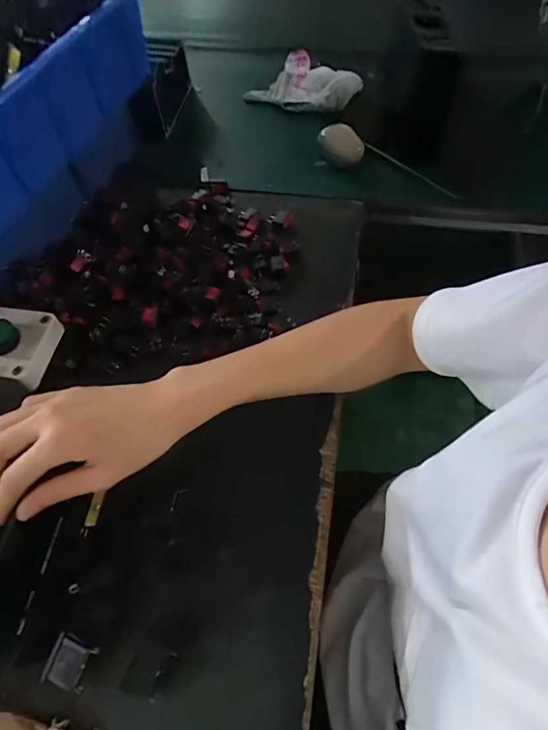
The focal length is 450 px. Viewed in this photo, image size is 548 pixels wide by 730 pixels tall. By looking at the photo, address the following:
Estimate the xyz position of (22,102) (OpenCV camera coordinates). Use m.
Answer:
(-0.186, -0.194, 0.331)

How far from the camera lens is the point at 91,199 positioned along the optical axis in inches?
19.67

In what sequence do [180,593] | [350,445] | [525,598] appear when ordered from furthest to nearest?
[350,445] → [180,593] → [525,598]

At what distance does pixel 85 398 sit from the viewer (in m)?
0.30

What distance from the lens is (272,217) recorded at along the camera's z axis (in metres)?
0.47

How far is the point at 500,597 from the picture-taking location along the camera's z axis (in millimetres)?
199

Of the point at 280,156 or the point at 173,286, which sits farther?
the point at 280,156

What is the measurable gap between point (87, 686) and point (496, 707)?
0.837 ft

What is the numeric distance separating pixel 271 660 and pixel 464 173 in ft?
2.23

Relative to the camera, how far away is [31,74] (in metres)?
0.33

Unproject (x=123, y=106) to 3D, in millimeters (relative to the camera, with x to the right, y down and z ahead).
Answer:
(-153, -263, 456)

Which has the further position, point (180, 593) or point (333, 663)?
point (333, 663)

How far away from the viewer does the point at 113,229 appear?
0.47 m

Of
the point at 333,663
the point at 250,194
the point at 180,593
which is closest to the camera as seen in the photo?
the point at 180,593

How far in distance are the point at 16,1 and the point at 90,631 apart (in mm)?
460

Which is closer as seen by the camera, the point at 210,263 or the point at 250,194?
the point at 210,263

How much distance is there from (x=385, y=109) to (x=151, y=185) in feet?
1.10

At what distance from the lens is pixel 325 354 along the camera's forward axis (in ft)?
1.15

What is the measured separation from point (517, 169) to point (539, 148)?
2.06 inches

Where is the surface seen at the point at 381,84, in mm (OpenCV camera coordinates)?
(144, -374, 597)

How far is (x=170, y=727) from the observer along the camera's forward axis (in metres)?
0.29

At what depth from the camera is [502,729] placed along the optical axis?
0.564 feet

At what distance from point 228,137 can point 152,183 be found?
11.4 cm
